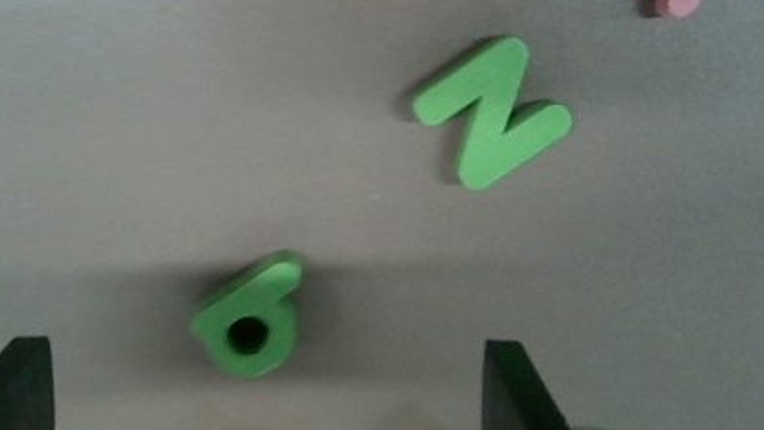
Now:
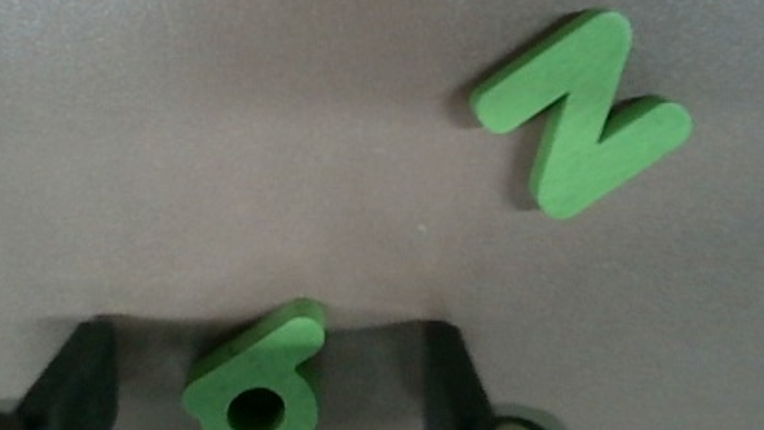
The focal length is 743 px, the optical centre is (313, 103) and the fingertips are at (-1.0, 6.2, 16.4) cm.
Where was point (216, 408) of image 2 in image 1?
[217, 332]
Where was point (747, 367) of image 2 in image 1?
[618, 306]
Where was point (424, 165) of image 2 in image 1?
[377, 149]
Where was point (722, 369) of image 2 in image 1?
[600, 307]
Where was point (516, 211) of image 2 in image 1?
[444, 184]
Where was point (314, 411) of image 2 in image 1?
[292, 334]
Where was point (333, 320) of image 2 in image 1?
[307, 265]
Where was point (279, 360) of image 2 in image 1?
[266, 295]
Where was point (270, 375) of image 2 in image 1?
[259, 306]
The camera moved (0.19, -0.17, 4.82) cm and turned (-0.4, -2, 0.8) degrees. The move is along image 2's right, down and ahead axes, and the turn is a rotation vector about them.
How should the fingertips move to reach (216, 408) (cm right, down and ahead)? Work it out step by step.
Same point in image 1: (217, 332)
Lens distortion: small
Without the rotation = (217, 332) rotated by (0.4, 2, -0.8) degrees = (247, 327)
Shift in y = 327 - 408 = -81 px
Pixels from centre = 327 - 103 = 224 px
Depth = (focal length * move down - pixels from centre * move ahead) / shift = (743 * (-0.17) - 224 * 4.82) / (-81) = (-126.31 - 1079.68) / (-81) = -1205.99 / (-81) = 14.9 cm
Right of the camera = (x - centre x) * depth / focal length = (216 - 313) * 14.9 / 743 = -1.9 cm
Down from the camera = (y - centre y) * depth / focal length = (408 - 103) * 14.9 / 743 = 6.1 cm
From the fingertips = (right, down, depth) - fingertips = (-1.9, 6.1, 14.9) - (-1.0, 6.2, 16.4) = (-0.9, -0.1, -1.5) cm
Would closing now pinch that exact spot? yes
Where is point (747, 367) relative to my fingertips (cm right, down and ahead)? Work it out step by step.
Same point in image 1: (618, 306)
Lens distortion: small
Without the rotation = (618, 306) rotated by (0.4, 2, -0.8) degrees = (651, 299)
Shift in x = 651 - 747 = -96 px
Pixels from centre = 651 - 313 = 338 px
Depth = (focal length * move right - pixels from centre * move ahead) / shift = (743 * 0.19 - 338 * 4.82) / (-96) = (141.17 - 1629.16) / (-96) = -1487.99 / (-96) = 15.5 cm
Right of the camera ~ 9.2 cm
Down from the camera ~ 5.6 cm
From the fingertips = (right, down, depth) - fingertips = (9.2, 5.6, 15.5) - (-1.0, 6.2, 16.4) = (10.2, -0.6, -0.9) cm
Would closing now pinch that exact spot? no
